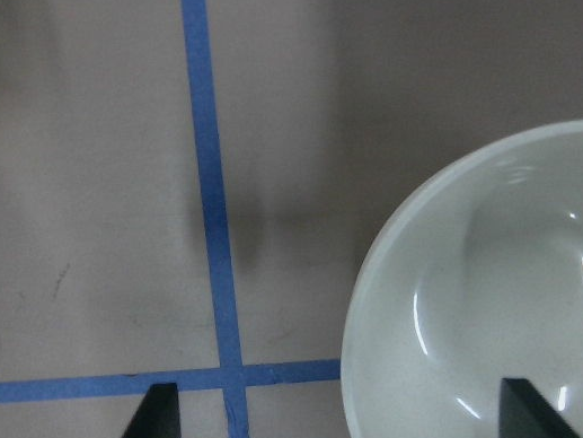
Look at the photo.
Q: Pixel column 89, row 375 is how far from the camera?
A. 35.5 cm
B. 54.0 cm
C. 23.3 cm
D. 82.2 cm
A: C. 23.3 cm
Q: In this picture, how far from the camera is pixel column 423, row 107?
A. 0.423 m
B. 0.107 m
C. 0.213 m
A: C. 0.213 m
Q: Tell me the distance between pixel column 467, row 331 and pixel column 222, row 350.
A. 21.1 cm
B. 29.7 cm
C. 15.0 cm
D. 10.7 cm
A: D. 10.7 cm
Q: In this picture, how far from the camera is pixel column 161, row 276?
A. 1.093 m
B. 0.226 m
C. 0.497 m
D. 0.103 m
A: B. 0.226 m
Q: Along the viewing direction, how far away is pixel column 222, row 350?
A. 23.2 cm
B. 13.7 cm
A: A. 23.2 cm
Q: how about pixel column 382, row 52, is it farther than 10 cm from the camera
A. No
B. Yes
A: B. Yes
